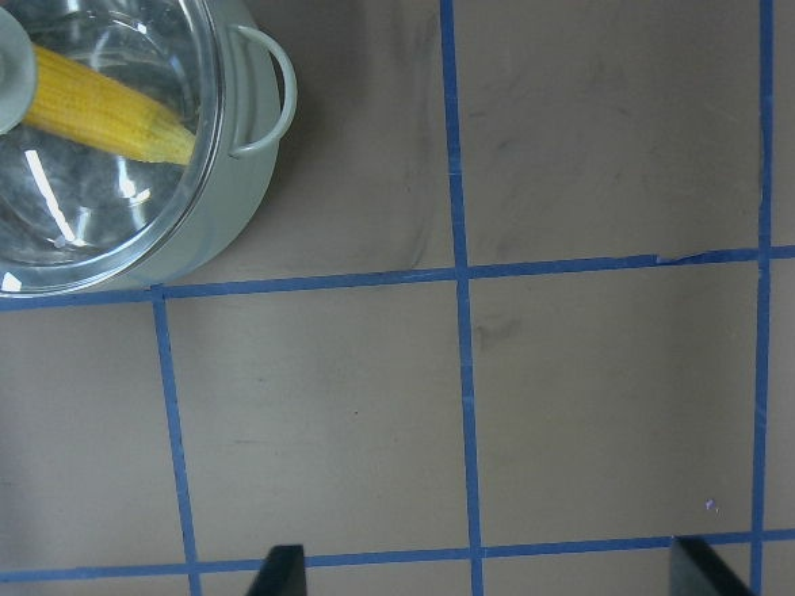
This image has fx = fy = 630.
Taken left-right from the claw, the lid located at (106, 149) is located 0.233 m to the left.
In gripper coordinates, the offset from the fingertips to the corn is 0.242 m to the left, 0.177 m up and 0.257 m forward.
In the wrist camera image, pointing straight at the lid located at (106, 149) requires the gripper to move up.
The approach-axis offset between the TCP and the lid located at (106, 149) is 0.272 m.
